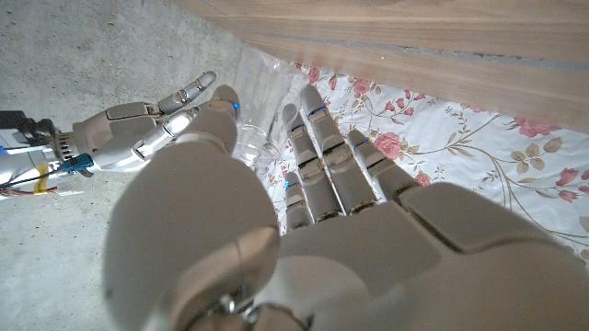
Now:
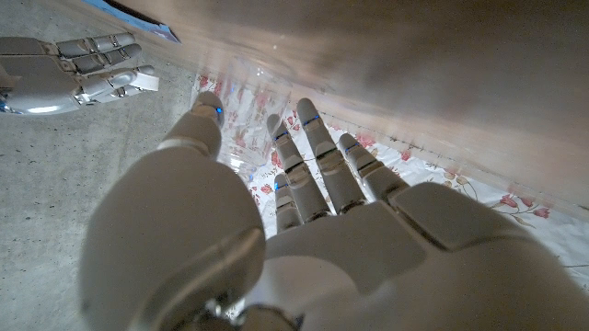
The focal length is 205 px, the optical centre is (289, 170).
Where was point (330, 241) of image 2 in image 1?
moved
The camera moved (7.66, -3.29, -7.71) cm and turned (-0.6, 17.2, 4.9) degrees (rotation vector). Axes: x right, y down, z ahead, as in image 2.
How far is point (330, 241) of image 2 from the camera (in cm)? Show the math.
Same point in image 1: it moved, so can't triangulate
Estimated depth ≈ 6.3 cm
